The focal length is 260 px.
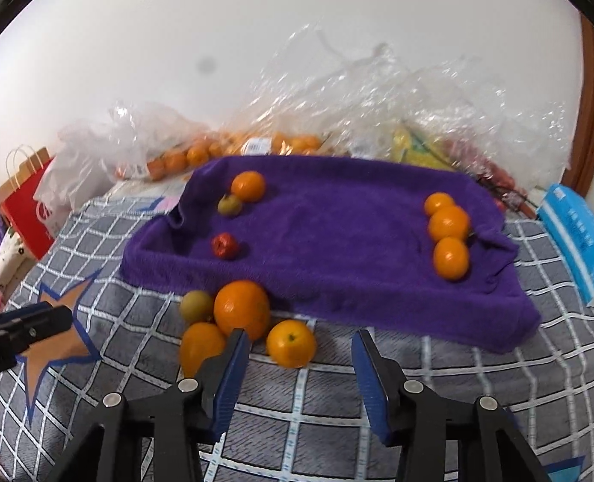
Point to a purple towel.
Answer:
(338,234)

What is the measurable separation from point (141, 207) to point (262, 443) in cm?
34.1

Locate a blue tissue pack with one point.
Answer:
(581,243)

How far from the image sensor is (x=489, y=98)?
310 millimetres

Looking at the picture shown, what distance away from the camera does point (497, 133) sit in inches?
12.37

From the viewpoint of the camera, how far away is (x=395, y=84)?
310 mm

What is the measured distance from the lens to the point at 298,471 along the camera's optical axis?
10.4 centimetres

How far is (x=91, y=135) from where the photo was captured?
10.78 inches

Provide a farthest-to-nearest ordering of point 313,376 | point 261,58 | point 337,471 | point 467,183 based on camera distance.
point 261,58 > point 467,183 > point 313,376 > point 337,471

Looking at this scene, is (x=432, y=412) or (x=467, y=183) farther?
(x=467, y=183)

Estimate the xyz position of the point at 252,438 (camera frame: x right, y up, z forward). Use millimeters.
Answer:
(-26, -114, 121)

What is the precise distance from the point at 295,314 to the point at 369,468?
120 mm

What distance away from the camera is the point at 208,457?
109 mm

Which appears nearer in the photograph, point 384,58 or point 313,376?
point 313,376

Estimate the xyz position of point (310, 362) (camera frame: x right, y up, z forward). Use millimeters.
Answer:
(9, -80, 162)

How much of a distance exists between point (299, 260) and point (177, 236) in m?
0.125

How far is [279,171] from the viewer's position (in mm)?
335

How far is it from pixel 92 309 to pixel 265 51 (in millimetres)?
450

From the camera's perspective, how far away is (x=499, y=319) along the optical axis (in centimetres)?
14.1

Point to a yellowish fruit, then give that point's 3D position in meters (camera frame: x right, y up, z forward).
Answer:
(196,306), at (-0.073, -0.046, 0.178)

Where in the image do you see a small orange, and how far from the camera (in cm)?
(291, 343), 14.5 cm
